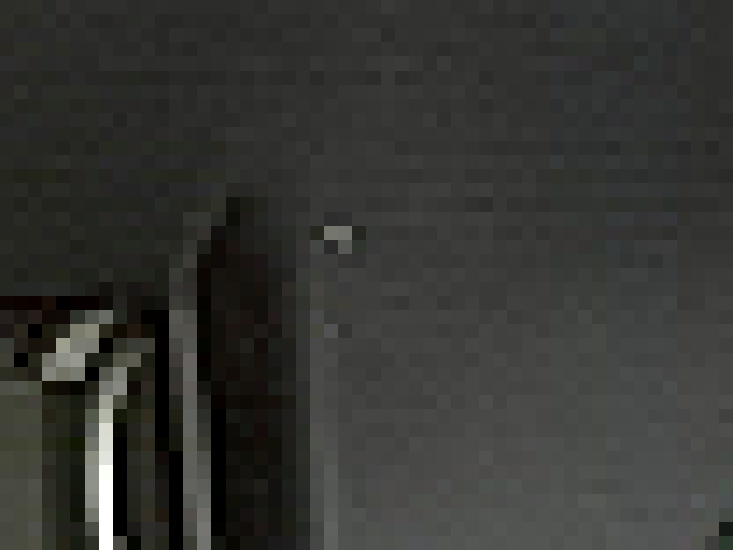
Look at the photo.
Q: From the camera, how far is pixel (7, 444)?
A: About 381mm.
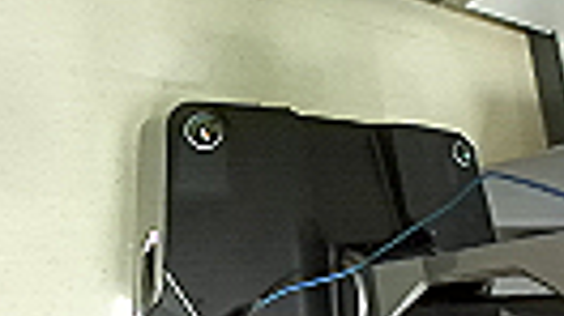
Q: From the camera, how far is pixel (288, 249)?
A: About 565mm.
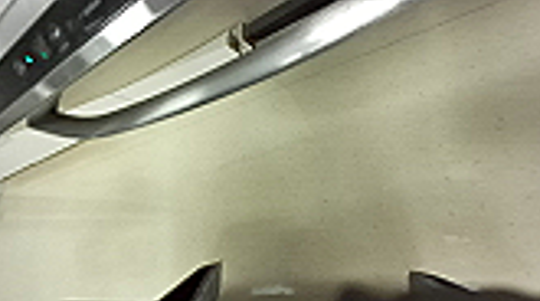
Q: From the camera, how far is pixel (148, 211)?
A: About 1137mm.
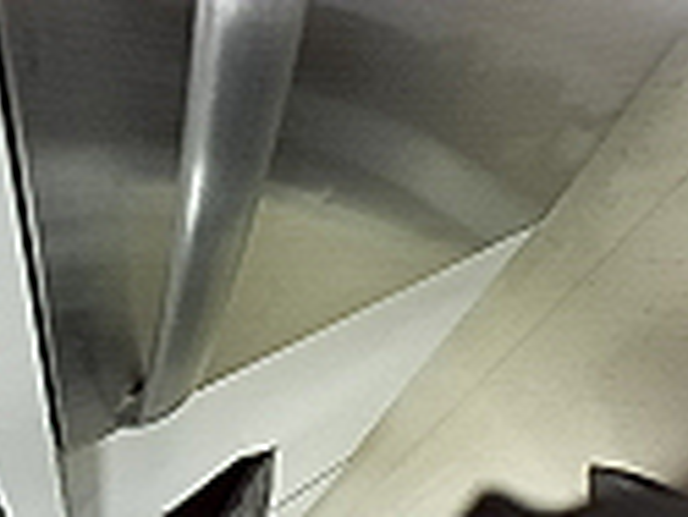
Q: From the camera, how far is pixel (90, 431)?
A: About 353mm.
